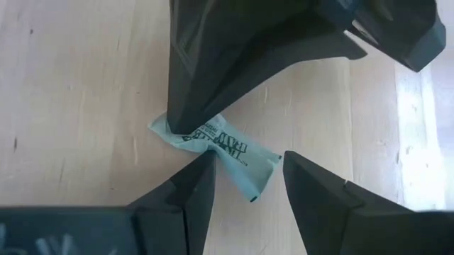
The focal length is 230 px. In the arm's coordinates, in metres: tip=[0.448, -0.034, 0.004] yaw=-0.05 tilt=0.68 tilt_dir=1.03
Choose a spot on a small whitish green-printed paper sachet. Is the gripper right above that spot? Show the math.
Small whitish green-printed paper sachet: at (251, 162)
Spot straight below the gripper: (241, 165)
Offset right in the picture: about 0.006 m
Offset up in the picture: about 0.001 m
Picture right, in the arm's axes = (cos(yaw), sin(yaw)) = (cos(-0.05), sin(-0.05)) = (0.999, -0.050)
Picture up, in the arm's axes = (-sin(yaw), cos(yaw)) = (0.050, 0.999)
Move = offset right * picture right + offset up * picture up = 0.006 * (0.999, -0.050) + 0.001 * (0.050, 0.999) = (0.006, 0.001) m
New position = tip + move = (0.448, -0.034) + (0.006, 0.001) = (0.454, -0.033) m
Length of the move = sqrt(0.006^2 + 0.001^2) = 0.006 m
Lined up (within 0.02 m)? 0.006 < 0.02, so yes
